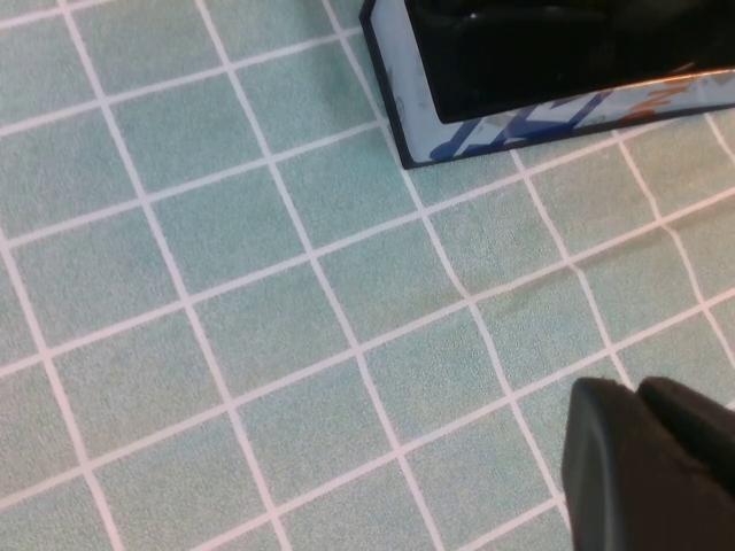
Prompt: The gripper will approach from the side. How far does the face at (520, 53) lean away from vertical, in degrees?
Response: 89

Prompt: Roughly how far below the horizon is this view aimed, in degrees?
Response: 71

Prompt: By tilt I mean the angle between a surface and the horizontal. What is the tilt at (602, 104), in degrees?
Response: 88

